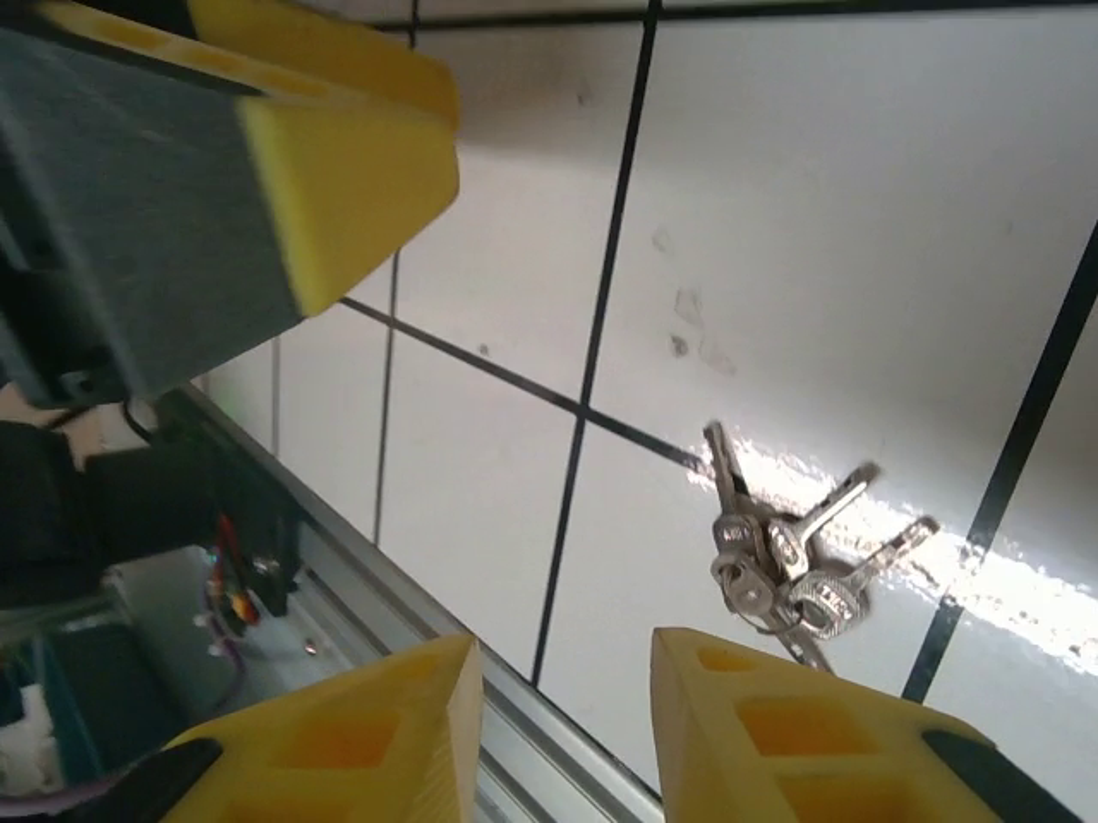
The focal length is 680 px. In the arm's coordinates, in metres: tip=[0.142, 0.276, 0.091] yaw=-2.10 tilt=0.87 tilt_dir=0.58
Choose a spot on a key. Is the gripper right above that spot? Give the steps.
Key: at (832, 604)
Spot straight below the gripper: (825, 542)
Error right in the picture ≈ 0.002 m
Error up in the picture ≈ -0.013 m
Picture right, in the arm's axes = (cos(yaw), sin(yaw)) = (cos(-2.10), sin(-2.10)) = (-0.505, -0.863)
Picture up, in the arm's axes = (-sin(yaw), cos(yaw)) = (0.863, -0.505)
Move = error right × picture right + error up × picture up = 0.002 × (-0.505, -0.863) + (-0.013) × (0.863, -0.505) = (-0.012, 0.005) m
Goal = tip + move = (0.142, 0.276) + (-0.012, 0.005) = (0.130, 0.281) m
Length of the move = √((-0.012)² + 0.005²) = 0.013 m
Lined up (within 0.02 m)? 0.013 < 0.02, so yes
